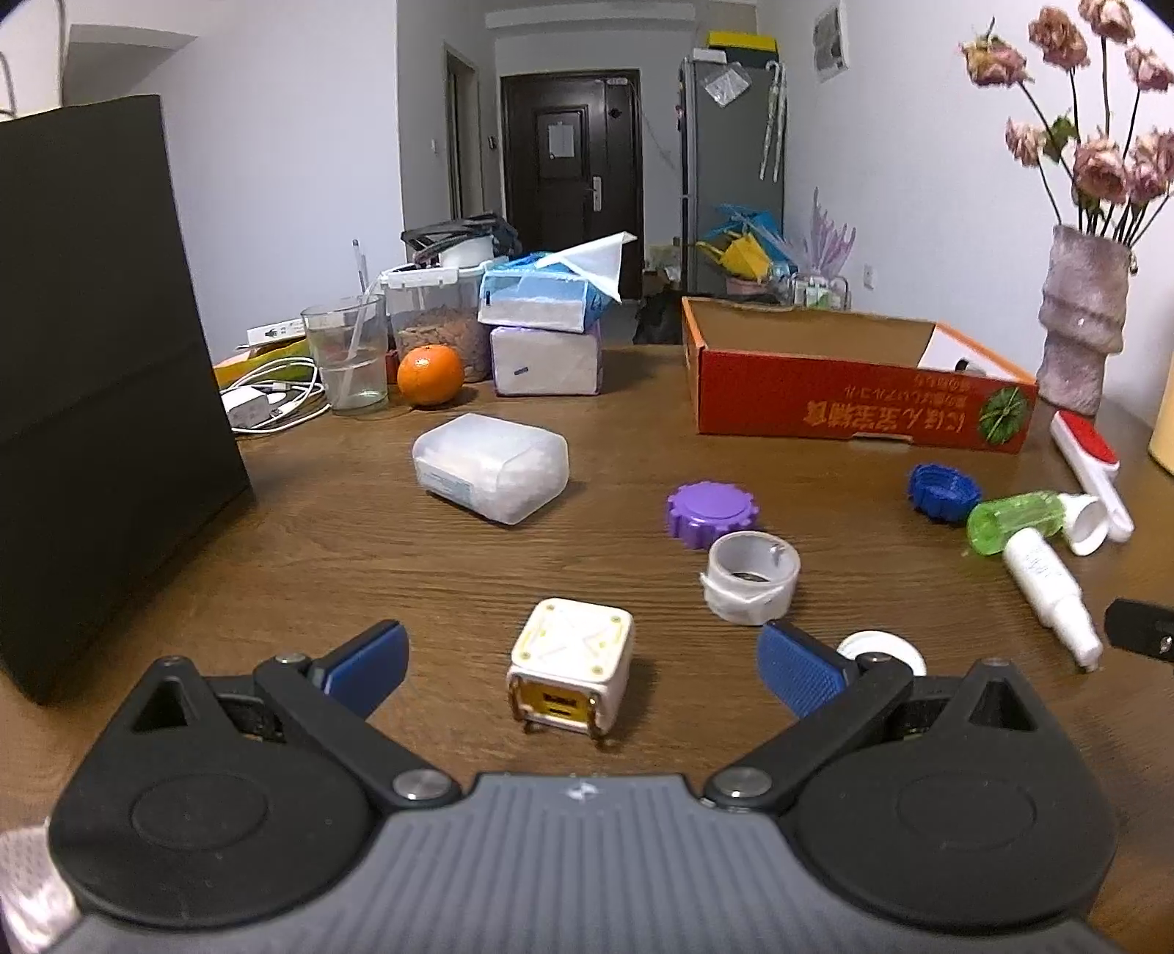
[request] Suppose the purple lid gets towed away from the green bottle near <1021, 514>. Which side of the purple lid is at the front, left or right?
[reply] Left
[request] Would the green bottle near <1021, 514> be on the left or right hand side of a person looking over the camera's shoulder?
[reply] Right
